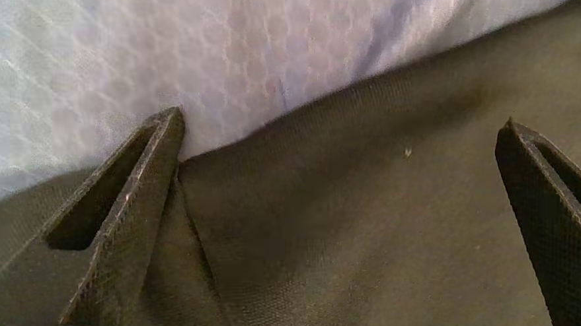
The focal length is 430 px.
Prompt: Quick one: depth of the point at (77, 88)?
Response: The point at (77, 88) sits about 11.0 centimeters away.

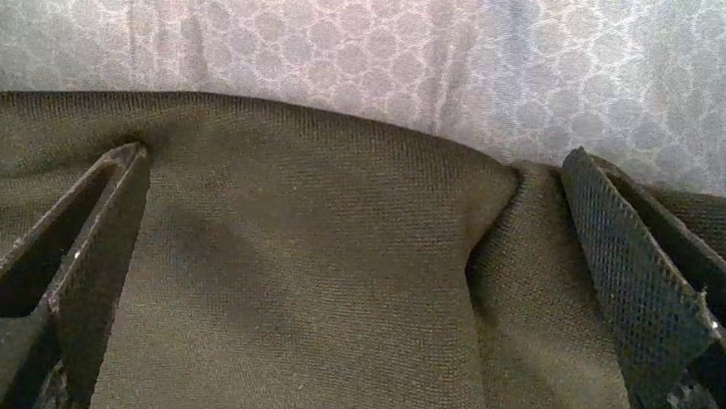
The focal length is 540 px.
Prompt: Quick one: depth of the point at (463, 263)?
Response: The point at (463, 263) sits about 12.9 centimeters away.

